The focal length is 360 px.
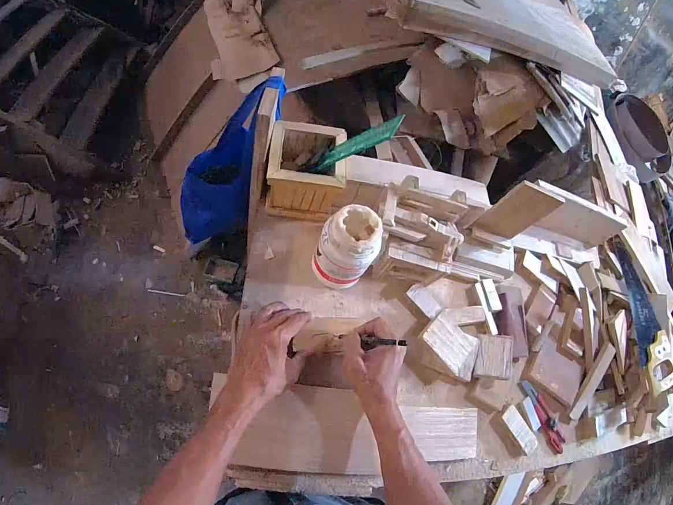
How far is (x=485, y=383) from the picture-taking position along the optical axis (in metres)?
0.520

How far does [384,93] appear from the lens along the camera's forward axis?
37.22 inches

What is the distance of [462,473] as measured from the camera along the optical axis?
453 millimetres

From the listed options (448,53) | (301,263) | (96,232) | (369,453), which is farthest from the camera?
(96,232)

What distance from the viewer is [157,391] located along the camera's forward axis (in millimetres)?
1187

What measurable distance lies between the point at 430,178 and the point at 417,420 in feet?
1.223

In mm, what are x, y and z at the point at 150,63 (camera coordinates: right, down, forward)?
(-1019, -1082, 1577)

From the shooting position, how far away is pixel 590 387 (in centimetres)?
52.3

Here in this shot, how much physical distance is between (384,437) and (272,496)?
0.636 feet

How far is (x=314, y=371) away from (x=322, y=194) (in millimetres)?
258

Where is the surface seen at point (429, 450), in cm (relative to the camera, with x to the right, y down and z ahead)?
(13.7, 28.4, 44.5)

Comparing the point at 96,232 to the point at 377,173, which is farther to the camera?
the point at 96,232

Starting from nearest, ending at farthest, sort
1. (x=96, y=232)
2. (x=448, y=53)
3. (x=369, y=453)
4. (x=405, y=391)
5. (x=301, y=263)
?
(x=369, y=453) < (x=405, y=391) < (x=301, y=263) < (x=448, y=53) < (x=96, y=232)

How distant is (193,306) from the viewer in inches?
53.89

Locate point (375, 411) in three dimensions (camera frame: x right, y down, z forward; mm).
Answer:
(49, 195, 405)

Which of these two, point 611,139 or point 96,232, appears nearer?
point 611,139

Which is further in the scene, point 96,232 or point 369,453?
point 96,232

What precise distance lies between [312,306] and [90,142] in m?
1.654

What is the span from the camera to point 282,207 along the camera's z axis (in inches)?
21.69

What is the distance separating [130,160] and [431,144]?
139.9 cm

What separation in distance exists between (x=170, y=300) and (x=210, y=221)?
31.78 inches

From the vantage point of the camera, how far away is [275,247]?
0.539m

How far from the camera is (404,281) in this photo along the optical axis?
0.565 meters
